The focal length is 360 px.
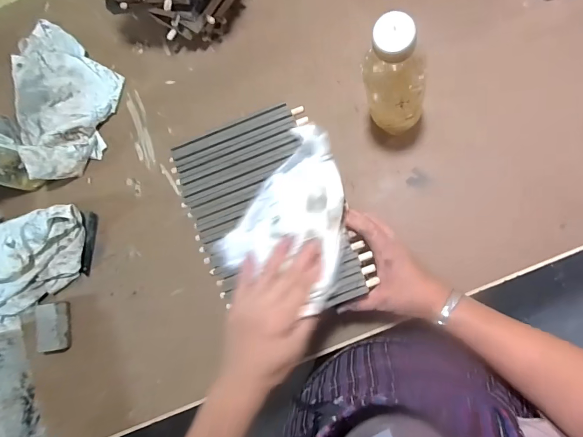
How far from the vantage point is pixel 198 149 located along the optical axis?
1.510 ft

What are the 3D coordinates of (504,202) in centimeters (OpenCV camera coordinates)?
(30.9, -2.3, 47.5)

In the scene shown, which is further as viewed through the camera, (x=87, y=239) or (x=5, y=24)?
(x=5, y=24)

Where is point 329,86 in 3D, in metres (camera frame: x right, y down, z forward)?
(0.061, -0.202, 0.538)

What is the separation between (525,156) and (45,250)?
75.2 centimetres

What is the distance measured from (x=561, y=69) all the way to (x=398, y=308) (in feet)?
1.37

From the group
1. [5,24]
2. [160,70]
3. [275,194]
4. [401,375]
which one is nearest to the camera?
[401,375]

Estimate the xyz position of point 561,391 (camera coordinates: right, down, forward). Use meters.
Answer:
(0.258, 0.167, 0.308)

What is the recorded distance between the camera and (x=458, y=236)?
0.47 metres

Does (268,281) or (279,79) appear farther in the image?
(279,79)

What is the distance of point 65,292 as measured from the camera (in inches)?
25.34

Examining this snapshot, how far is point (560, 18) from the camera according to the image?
1.500 feet

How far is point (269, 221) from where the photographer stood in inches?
16.06

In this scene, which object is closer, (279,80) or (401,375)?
(401,375)

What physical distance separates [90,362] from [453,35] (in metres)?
0.75

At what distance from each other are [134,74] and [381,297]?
1.784ft

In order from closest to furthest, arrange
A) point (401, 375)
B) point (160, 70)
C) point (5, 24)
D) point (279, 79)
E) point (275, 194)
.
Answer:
point (401, 375) < point (275, 194) < point (279, 79) < point (160, 70) < point (5, 24)

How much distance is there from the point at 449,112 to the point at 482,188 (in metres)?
0.12

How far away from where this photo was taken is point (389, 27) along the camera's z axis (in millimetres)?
305

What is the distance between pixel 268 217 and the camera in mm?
410

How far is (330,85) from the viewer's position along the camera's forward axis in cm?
53.7

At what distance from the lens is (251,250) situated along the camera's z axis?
41.2 cm

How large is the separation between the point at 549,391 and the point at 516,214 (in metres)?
0.24
